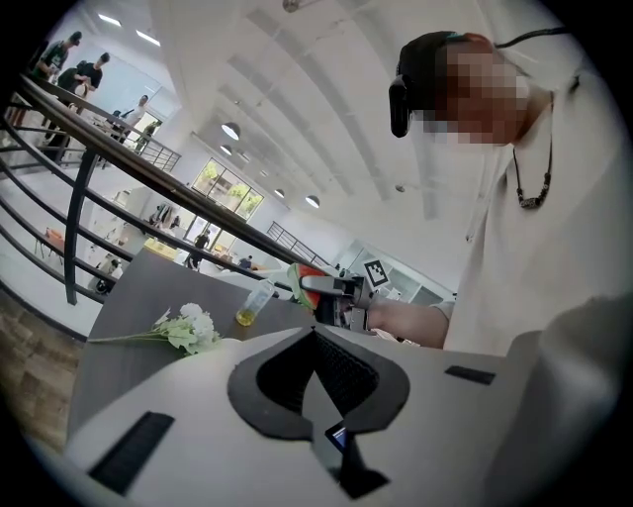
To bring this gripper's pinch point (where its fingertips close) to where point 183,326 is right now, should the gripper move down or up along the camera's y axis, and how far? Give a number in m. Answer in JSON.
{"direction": "down", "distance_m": 0.109}

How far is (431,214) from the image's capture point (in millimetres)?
3153

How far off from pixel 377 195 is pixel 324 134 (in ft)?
7.790

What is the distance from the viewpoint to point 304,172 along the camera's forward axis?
550.4 centimetres

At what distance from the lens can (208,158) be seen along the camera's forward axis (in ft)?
16.760

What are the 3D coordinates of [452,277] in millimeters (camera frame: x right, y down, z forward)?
(3043, 533, 2556)

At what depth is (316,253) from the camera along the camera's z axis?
556.5 cm

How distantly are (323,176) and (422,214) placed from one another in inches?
137.66

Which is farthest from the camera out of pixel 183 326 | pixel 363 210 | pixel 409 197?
pixel 363 210

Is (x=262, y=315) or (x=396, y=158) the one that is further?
(x=396, y=158)

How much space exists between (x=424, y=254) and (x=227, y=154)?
7795mm

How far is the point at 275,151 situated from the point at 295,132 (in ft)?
5.640

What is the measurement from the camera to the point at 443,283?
265.2 cm

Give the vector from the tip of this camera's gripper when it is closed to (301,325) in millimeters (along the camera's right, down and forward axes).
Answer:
(-72, 336, 653)

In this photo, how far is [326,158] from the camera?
161.90 inches

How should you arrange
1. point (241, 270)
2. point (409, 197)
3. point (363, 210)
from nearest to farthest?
point (241, 270)
point (409, 197)
point (363, 210)

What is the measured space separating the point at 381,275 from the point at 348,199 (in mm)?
5740

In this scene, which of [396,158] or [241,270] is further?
[396,158]

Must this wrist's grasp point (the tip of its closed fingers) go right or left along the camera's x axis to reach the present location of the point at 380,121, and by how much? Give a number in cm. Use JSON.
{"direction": "right", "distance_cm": 123.2}

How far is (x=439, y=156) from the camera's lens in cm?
182.3

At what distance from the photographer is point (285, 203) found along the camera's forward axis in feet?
23.700

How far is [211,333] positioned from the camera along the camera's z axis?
281 millimetres

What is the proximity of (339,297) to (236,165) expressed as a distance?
7.335 meters

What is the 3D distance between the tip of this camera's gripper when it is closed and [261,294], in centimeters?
40.0

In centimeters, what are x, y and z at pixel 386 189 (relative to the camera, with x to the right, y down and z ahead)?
(206.5, -180.3, 380.3)

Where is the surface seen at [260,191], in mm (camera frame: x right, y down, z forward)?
(-2614, -3085, 6946)

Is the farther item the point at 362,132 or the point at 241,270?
the point at 362,132
